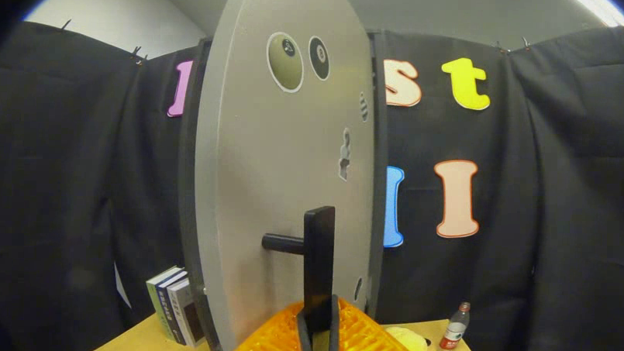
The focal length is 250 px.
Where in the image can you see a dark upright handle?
(318, 259)

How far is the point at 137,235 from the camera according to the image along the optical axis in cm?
54.2

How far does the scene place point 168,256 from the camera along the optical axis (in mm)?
531

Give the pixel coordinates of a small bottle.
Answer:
[453,328]

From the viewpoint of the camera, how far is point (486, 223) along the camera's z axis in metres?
0.469

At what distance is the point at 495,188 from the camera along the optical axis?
0.473 metres

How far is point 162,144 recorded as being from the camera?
1.809 ft

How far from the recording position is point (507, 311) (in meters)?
0.428

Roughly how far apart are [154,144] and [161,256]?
32.4 cm

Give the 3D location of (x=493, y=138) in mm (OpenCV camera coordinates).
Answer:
(420, -113, 481)

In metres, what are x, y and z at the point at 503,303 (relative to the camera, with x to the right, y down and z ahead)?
(0.495, 0.366, 0.435)

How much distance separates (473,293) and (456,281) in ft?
0.230

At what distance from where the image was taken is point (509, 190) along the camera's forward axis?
0.467 metres

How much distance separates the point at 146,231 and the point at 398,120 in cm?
67.3

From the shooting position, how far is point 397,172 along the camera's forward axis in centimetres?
49.4
